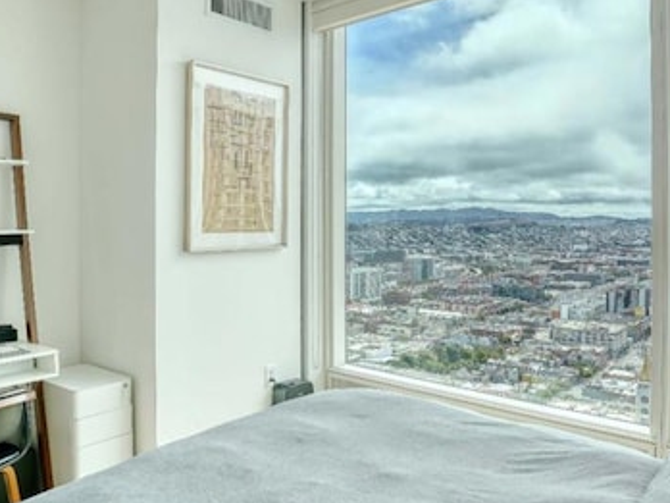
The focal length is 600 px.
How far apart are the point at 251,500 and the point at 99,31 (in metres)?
2.79

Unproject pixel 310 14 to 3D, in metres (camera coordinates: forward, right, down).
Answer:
(3.68, -0.14, -1.43)

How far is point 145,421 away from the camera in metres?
3.06

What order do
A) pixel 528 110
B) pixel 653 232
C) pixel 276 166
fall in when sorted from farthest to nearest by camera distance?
pixel 276 166 > pixel 528 110 > pixel 653 232

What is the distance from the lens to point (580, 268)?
2.81 meters

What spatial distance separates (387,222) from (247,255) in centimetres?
86

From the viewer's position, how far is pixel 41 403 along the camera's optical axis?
9.98 ft

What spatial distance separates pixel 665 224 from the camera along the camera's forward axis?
246 cm

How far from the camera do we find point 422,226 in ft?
11.4

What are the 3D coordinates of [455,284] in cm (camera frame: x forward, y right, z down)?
(334, 68, 18)

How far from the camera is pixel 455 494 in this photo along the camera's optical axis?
149 centimetres

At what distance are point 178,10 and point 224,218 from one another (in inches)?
41.6

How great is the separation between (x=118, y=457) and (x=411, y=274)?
182cm

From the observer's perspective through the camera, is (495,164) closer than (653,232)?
No

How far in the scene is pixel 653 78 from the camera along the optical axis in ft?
8.16

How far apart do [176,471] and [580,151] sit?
2237 mm

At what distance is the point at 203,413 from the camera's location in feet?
10.6

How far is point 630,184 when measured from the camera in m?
2.61

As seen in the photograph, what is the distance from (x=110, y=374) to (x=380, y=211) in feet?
5.71

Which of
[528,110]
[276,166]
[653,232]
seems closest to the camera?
[653,232]

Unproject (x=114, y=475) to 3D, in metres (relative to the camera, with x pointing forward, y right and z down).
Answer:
(1.60, -0.56, 0.58)

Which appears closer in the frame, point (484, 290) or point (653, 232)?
point (653, 232)
